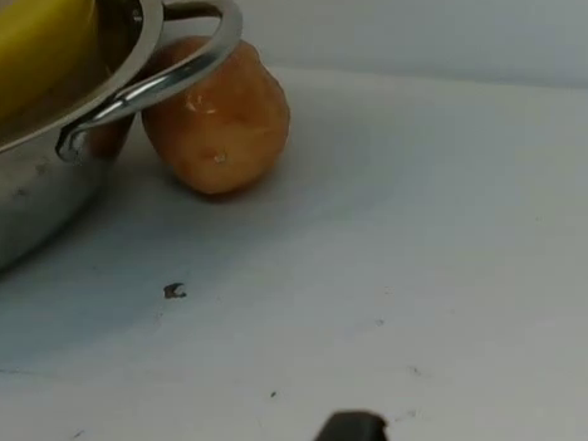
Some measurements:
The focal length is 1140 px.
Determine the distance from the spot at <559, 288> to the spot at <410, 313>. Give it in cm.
5.8 cm

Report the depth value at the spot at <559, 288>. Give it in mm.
415 mm

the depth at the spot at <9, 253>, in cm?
43.0 cm

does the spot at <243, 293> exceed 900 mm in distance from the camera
no

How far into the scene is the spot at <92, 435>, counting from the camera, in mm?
368 mm

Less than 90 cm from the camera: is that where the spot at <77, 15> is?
yes

